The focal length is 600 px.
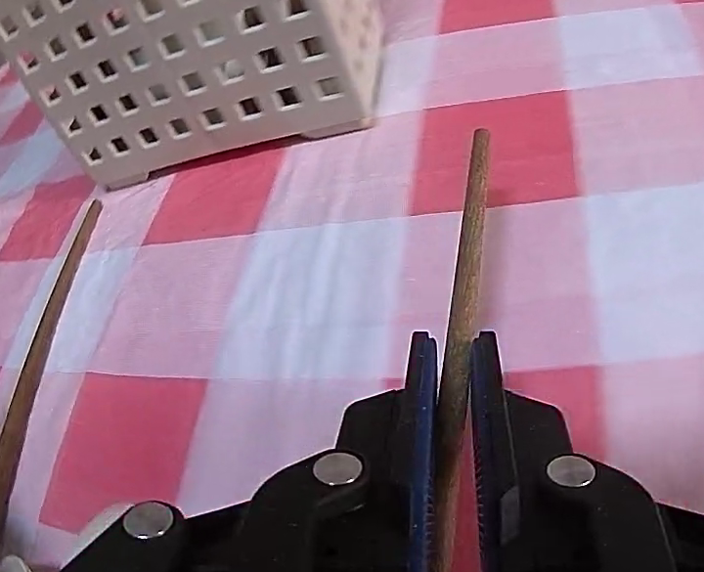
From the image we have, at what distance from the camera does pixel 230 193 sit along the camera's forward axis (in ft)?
0.781

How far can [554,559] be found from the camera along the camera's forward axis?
69 mm

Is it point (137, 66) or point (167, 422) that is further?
point (137, 66)

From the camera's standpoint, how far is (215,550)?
2.94 inches

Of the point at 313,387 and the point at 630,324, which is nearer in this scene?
the point at 630,324

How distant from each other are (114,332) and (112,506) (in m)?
0.069

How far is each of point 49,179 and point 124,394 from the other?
0.596 feet

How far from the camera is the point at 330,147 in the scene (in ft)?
0.766

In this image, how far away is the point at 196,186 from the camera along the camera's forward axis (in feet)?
0.820

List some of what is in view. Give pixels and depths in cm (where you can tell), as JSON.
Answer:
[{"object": "brown chopstick", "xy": [471, 225]}, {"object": "basket", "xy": [175, 0], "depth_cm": 19.0}]

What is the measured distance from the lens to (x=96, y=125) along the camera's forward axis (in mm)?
242

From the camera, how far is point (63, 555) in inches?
6.34

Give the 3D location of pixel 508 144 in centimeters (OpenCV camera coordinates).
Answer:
(5.4, -4.9, 20.0)

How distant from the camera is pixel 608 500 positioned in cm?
7.2

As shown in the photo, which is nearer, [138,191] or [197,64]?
[197,64]

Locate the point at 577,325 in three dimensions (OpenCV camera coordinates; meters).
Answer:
(0.058, 0.011, 0.150)
